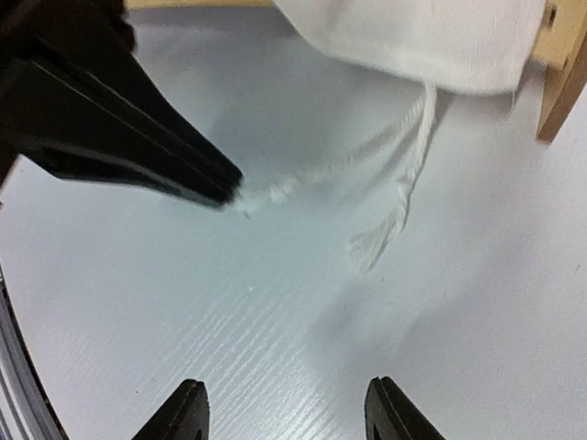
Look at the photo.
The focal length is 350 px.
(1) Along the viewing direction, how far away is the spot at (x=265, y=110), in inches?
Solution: About 8.7 inches
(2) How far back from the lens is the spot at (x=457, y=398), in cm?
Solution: About 13.5 centimetres
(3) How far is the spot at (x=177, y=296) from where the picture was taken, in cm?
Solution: About 19.9 centimetres
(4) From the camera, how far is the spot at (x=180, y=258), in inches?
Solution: About 8.1 inches
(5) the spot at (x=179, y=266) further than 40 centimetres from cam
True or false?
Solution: False
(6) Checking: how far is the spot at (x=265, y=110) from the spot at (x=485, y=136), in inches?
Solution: About 5.3 inches
